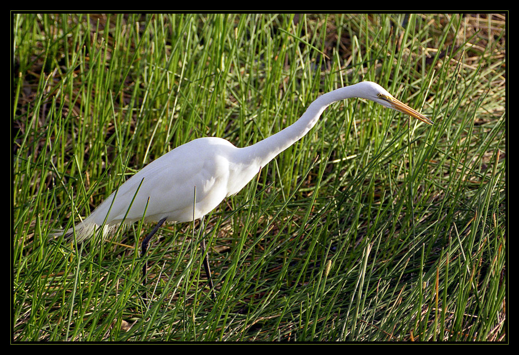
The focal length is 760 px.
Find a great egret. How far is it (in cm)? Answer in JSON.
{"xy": [211, 171], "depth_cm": 173.2}
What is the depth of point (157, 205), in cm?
176.4
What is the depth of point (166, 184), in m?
1.75
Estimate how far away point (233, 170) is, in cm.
176.1
